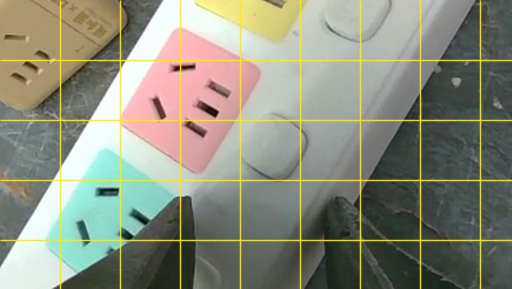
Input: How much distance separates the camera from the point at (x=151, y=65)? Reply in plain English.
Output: Depth: 17.2 centimetres.
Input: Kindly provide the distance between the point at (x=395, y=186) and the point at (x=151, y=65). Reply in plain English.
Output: About 8.0 centimetres, straight-line.
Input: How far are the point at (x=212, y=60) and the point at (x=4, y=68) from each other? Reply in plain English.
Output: Approximately 8.9 centimetres.
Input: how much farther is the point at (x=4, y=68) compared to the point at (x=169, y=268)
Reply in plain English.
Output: Just about 10.6 centimetres.
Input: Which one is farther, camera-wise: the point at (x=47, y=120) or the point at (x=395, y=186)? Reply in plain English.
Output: My answer is the point at (x=47, y=120).
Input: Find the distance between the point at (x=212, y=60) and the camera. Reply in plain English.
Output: 16.5 centimetres.
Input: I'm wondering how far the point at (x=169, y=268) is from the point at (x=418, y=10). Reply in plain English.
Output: ~9.1 centimetres
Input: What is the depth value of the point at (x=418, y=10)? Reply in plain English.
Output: I'd say 14.7 centimetres.
